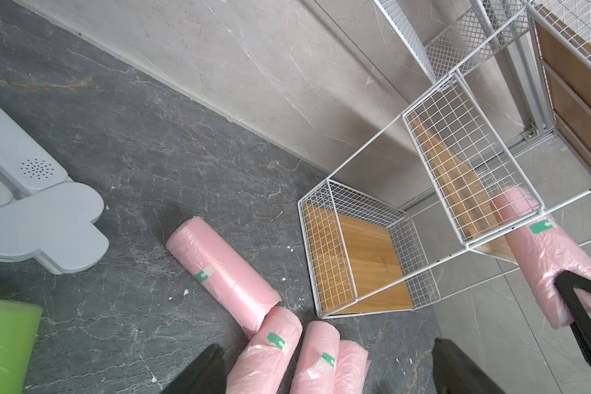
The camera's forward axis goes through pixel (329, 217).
Q1. Determine where the longer pink roll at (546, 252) lies with respect to the gripper's fingertips, reporting x, y, z in centimetres with camera axes x right, y up, z forward.
A1. 21.3, 1.1, 16.7

